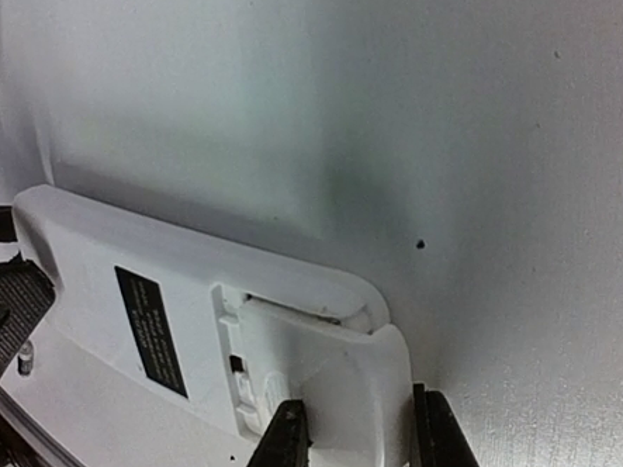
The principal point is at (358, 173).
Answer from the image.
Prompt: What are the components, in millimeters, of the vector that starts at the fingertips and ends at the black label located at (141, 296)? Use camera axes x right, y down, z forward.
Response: [-52, -23, 13]

